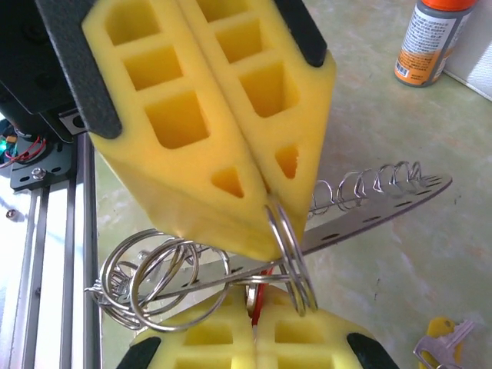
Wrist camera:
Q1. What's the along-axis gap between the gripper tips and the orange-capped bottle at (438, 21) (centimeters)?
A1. The fingertips would draw even with the orange-capped bottle at (438, 21) after a forward move of 26.9 cm.

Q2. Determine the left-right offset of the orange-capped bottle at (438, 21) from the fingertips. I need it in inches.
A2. The horizontal offset in the image from the tool tip to the orange-capped bottle at (438, 21) is 7.4 in to the right.

